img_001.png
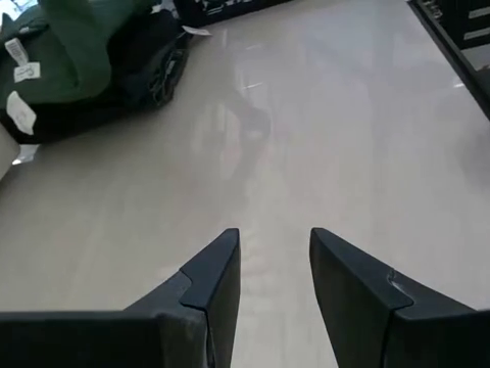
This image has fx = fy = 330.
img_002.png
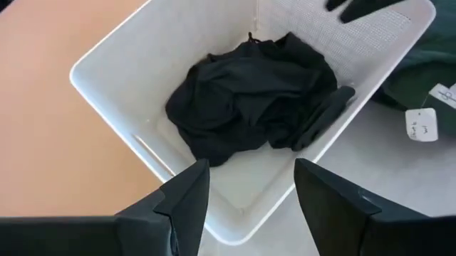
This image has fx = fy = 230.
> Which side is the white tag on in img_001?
left
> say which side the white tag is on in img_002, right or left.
right
